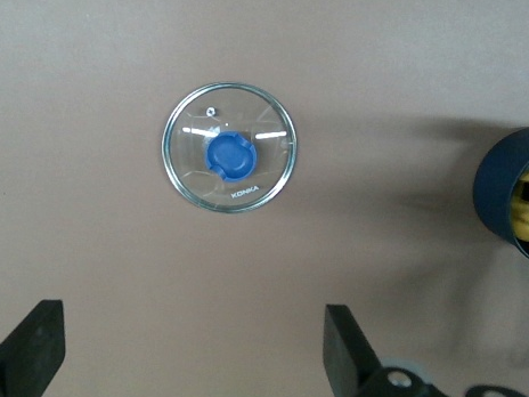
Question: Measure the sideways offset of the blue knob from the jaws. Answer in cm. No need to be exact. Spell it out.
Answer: Right by two centimetres

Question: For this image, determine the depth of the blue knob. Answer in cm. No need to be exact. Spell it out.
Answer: Fifty-three centimetres

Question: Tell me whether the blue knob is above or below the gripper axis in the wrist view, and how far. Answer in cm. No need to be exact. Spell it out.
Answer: Up by four centimetres

